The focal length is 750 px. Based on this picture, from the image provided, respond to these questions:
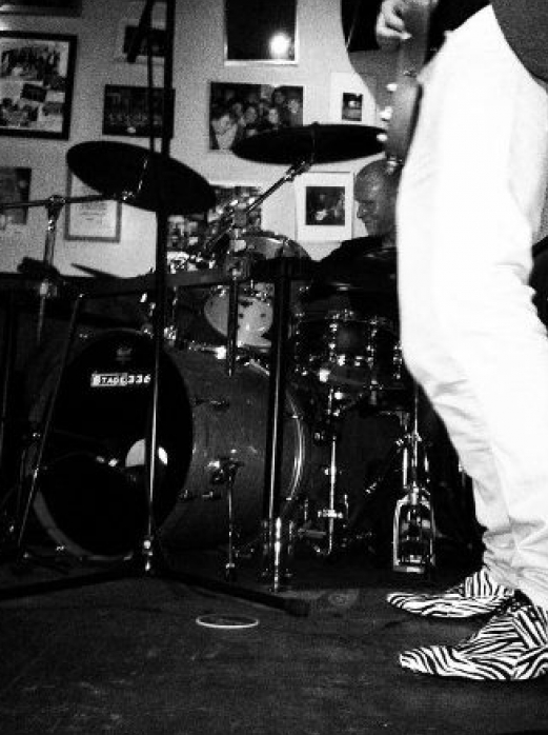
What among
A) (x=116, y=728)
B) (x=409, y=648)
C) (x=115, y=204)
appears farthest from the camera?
(x=115, y=204)

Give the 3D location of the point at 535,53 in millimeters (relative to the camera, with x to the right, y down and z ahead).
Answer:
(329, -394, 936)

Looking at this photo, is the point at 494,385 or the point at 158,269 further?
the point at 158,269

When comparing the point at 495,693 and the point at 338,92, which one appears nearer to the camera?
the point at 495,693

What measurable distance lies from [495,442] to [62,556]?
184cm

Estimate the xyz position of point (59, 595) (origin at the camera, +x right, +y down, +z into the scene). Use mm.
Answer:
(-495, 526, 1721)

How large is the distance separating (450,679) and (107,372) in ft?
5.86

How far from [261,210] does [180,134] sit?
63cm

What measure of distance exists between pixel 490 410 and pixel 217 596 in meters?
0.99

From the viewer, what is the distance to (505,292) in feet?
3.39

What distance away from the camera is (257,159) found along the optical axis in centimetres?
299

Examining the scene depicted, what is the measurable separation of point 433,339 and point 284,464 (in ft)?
5.17

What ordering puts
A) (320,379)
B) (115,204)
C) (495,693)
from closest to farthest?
(495,693) → (320,379) → (115,204)

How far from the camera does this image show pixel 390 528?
2.70 m

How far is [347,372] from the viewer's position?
256 cm

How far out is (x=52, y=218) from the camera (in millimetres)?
2588

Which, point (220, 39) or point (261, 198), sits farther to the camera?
point (220, 39)

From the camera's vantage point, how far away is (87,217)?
410 cm

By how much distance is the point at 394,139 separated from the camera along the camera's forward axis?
45.8 inches

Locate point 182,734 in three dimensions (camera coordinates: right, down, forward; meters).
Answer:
(-0.10, 0.40, 0.81)

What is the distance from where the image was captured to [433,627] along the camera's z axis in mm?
1475

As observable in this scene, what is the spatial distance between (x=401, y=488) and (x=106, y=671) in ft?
5.76

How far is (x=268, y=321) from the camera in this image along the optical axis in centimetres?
296
